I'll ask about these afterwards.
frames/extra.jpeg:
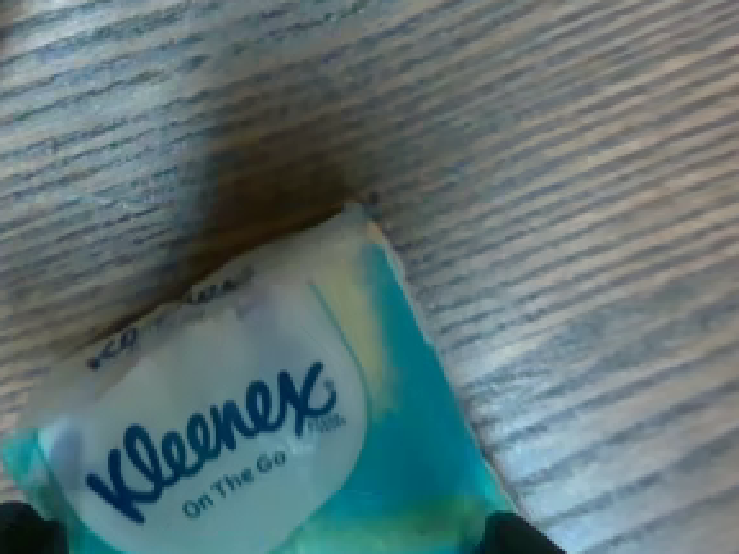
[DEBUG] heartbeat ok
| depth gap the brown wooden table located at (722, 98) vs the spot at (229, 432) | 3 centimetres |
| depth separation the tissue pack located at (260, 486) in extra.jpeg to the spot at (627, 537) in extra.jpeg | 4 centimetres |
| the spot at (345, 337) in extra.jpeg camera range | 9 centimetres |
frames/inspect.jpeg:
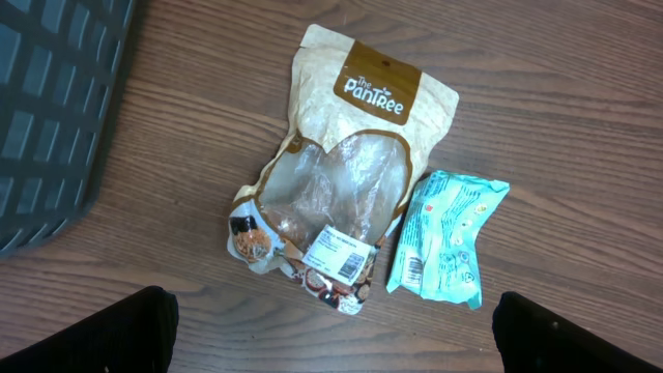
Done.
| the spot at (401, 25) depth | 32 centimetres |
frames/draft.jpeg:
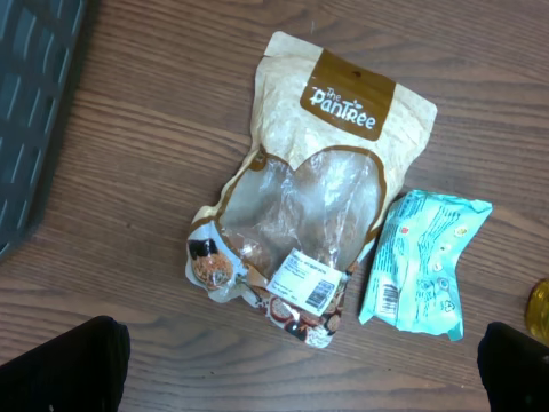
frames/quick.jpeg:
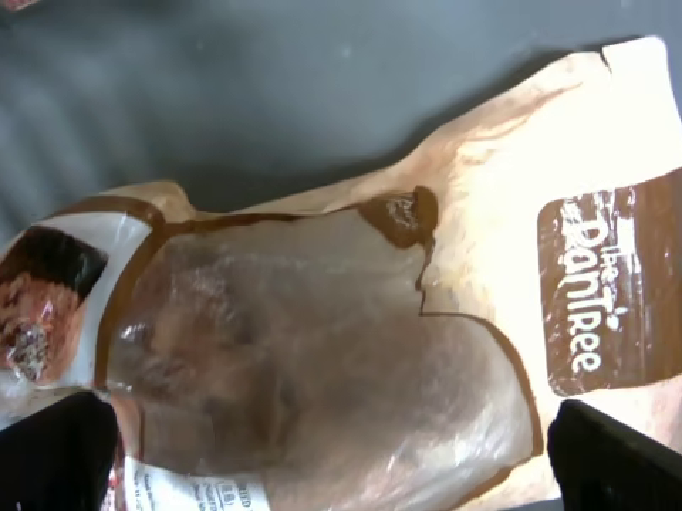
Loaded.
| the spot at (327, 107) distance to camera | 14 centimetres |
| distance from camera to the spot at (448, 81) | 15 centimetres |
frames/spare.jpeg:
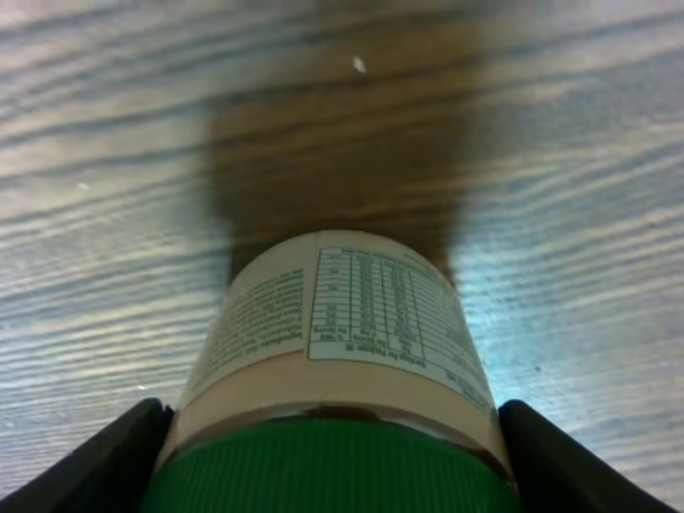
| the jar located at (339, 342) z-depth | 8 centimetres |
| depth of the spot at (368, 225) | 12 centimetres |
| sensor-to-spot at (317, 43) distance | 10 centimetres |
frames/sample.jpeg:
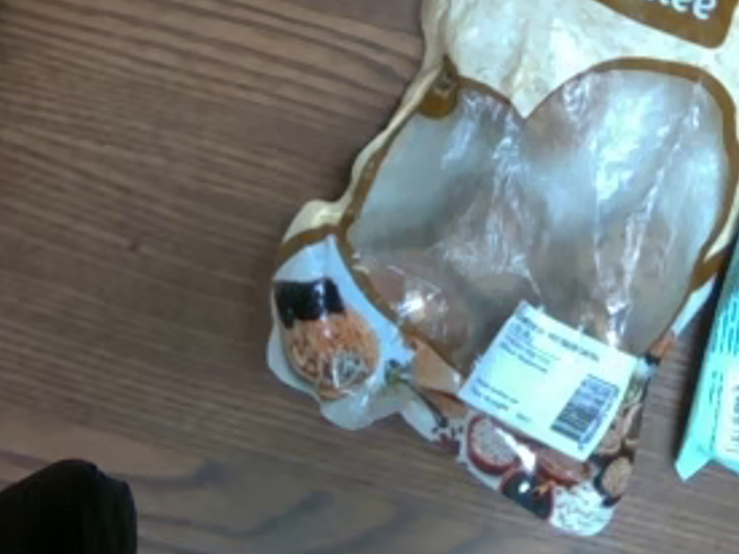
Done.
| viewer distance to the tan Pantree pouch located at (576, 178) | 27 centimetres |
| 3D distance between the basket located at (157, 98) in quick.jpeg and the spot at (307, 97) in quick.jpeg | 4 centimetres |
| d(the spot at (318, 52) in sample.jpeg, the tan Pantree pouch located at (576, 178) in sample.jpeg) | 10 centimetres |
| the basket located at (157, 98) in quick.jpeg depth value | 13 centimetres |
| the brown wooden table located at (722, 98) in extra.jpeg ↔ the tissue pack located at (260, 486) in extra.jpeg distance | 8 centimetres |
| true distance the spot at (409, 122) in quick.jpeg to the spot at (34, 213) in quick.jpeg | 12 centimetres |
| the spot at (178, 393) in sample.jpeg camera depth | 32 centimetres |
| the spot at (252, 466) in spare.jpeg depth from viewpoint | 6 centimetres |
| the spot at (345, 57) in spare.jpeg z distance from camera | 10 centimetres |
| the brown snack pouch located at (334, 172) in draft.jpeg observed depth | 28 centimetres |
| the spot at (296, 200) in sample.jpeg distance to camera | 32 centimetres |
